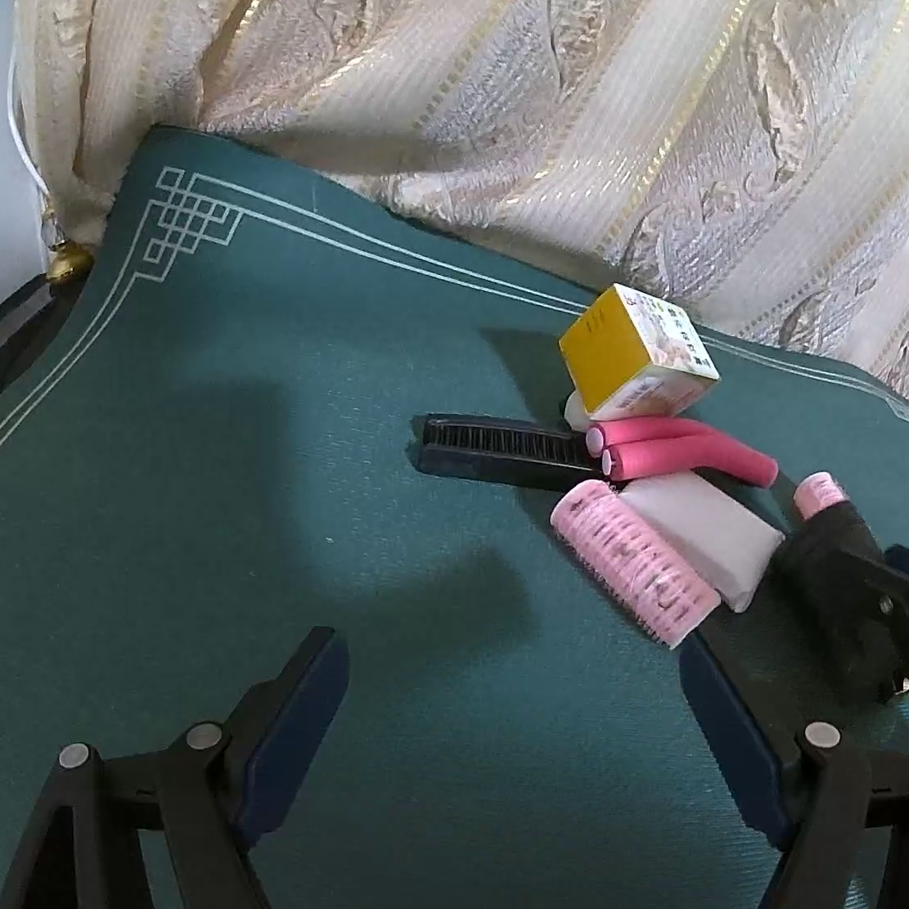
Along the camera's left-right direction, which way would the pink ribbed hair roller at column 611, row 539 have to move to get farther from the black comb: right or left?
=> right
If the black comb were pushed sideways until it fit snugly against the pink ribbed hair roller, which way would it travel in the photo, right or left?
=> right
